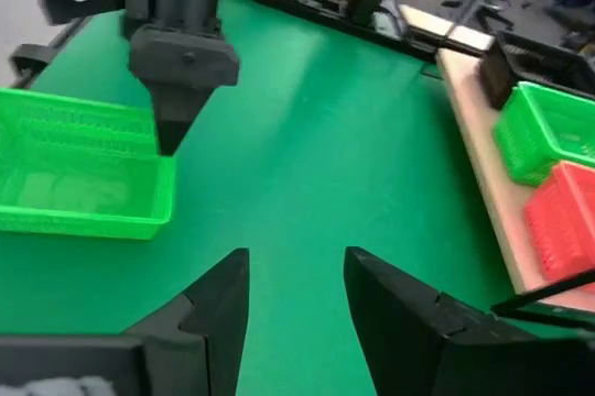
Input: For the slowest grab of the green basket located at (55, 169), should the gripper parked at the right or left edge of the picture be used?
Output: Right.
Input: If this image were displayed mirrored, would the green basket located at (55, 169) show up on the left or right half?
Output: Right.
